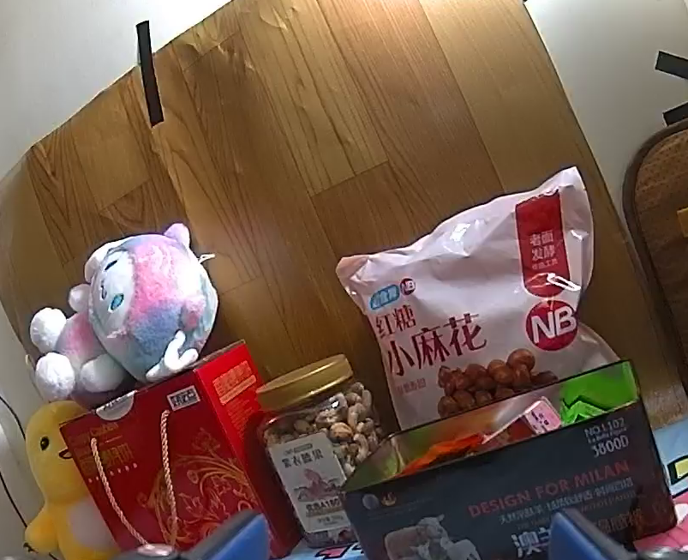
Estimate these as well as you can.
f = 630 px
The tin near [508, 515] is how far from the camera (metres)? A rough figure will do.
0.35 m
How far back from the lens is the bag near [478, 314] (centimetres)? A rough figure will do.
52 cm
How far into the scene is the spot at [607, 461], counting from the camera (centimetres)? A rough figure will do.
33 cm
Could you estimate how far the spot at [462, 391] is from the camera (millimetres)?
514 mm
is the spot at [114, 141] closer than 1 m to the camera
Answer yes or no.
yes
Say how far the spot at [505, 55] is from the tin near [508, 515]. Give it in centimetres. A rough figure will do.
39 cm
